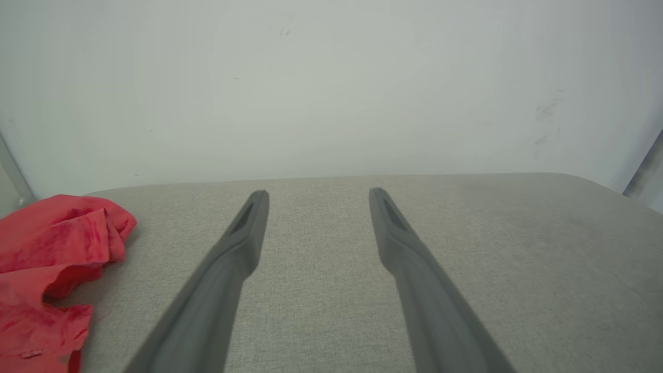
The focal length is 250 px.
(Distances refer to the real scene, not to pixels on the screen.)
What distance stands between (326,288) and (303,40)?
50.1 cm

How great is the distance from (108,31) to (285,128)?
0.394 meters

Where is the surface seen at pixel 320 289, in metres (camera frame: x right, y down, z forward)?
(-0.009, 0.111, 0.252)

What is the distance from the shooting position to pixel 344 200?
16.01 inches

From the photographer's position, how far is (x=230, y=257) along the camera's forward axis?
0.241 ft

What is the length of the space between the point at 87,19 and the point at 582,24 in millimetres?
1140

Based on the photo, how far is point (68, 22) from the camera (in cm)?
46.4

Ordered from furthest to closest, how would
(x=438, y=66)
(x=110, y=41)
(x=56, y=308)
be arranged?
(x=438, y=66)
(x=110, y=41)
(x=56, y=308)

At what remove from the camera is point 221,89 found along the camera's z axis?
0.562 metres

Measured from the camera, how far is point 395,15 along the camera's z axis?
54.9 centimetres

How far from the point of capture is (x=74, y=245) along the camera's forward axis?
0.242 m

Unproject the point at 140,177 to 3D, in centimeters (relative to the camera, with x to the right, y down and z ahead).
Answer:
(-47.5, -0.1, 62.8)

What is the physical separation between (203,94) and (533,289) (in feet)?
2.148

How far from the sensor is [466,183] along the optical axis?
1.597 ft

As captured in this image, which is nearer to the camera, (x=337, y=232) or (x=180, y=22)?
(x=337, y=232)

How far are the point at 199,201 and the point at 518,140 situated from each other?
841 mm

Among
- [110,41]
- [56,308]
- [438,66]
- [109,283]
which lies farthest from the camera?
[438,66]

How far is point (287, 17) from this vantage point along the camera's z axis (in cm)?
52.1

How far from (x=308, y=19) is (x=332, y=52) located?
80 mm

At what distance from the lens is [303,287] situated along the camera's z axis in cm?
25.4

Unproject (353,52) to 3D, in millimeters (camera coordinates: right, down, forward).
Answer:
(52, -281, 568)

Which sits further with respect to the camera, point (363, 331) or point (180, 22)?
point (180, 22)

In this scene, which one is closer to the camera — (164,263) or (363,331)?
(363,331)
